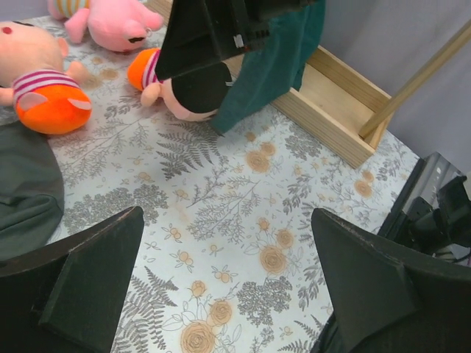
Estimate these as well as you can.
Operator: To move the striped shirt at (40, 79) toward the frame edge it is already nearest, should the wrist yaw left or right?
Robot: Right
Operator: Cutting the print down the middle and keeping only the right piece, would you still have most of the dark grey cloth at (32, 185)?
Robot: No
